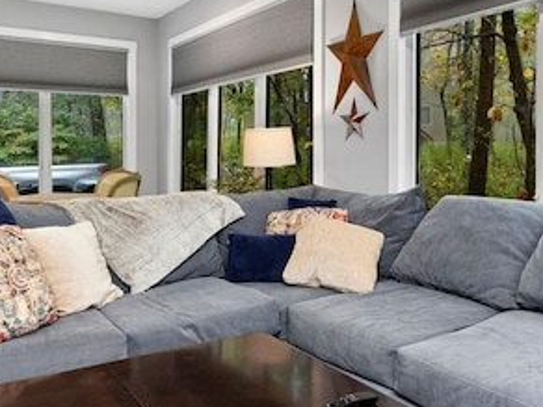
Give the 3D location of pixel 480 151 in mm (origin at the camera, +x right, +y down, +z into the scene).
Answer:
(1101, -279, 3087)

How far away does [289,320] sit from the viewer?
8.05ft

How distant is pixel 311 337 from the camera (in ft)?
7.54

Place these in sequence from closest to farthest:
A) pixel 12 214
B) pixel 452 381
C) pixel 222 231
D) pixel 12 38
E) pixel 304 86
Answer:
pixel 452 381 → pixel 12 214 → pixel 222 231 → pixel 304 86 → pixel 12 38

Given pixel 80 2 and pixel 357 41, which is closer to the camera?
pixel 357 41

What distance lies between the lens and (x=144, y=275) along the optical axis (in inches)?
106

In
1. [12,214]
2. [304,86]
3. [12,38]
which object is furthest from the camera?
[12,38]

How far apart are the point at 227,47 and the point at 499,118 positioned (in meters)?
2.84

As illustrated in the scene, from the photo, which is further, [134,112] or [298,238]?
[134,112]

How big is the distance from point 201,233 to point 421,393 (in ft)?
4.67

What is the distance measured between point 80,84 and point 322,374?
5.37 m

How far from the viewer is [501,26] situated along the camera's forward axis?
2940mm

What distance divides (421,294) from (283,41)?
8.21 ft

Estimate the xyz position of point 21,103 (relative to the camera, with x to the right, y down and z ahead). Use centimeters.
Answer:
(-252, -103, 599)

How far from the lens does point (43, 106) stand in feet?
20.0

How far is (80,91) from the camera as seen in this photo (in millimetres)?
6216

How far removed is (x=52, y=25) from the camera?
5.98m

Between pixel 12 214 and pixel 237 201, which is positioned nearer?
pixel 12 214

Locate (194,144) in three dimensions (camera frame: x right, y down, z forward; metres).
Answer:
(-0.79, -0.62, 6.10)

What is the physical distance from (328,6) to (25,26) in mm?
3453

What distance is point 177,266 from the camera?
9.31 ft

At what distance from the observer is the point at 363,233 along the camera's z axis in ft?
9.10

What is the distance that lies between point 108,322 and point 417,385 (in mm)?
1119
